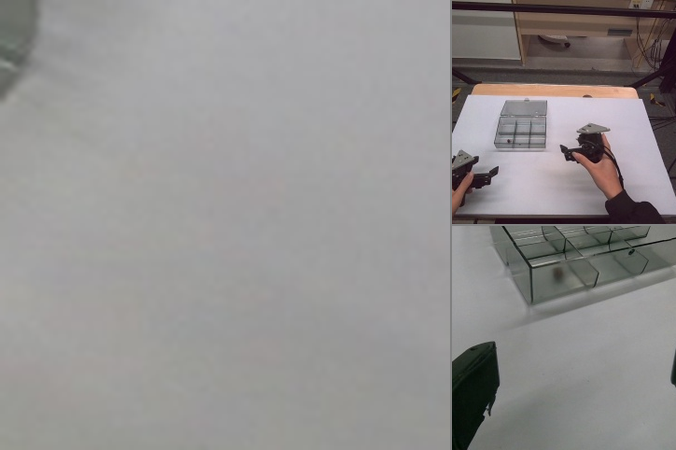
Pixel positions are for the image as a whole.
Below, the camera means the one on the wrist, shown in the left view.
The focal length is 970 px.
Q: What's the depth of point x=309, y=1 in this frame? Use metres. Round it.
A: ~0.32 m
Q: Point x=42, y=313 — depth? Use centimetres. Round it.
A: ~23 cm
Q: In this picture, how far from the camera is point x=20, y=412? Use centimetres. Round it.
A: ~21 cm
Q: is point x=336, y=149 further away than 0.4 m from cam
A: Nope
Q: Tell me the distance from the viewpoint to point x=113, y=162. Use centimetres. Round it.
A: ~26 cm
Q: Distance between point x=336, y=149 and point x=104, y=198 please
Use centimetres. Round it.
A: ~6 cm
